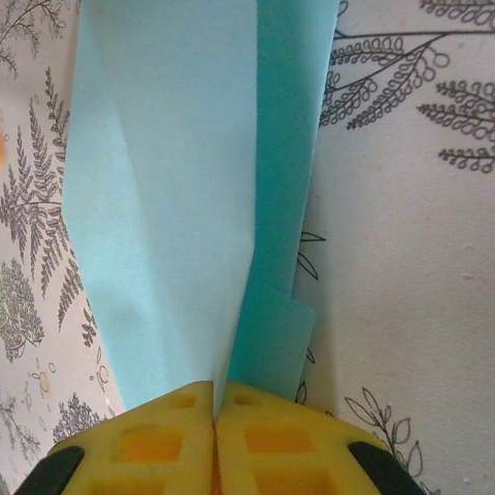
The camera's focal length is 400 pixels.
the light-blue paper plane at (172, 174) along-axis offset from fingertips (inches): 1.4
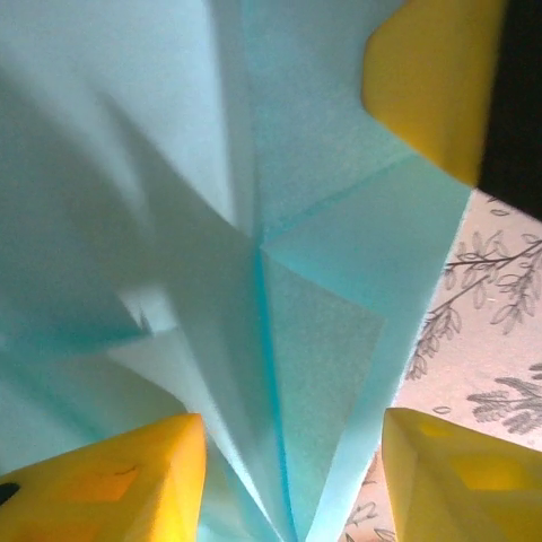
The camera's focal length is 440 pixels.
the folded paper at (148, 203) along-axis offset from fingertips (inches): 1.1
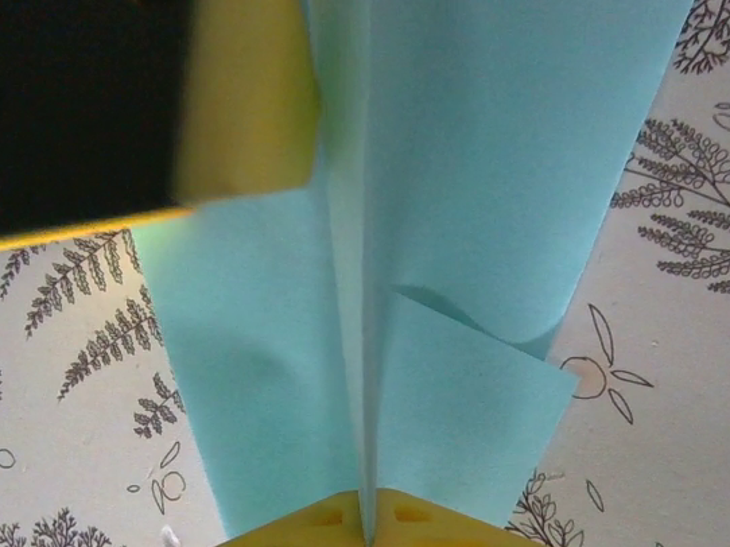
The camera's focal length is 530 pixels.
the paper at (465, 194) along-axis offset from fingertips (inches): 1.3
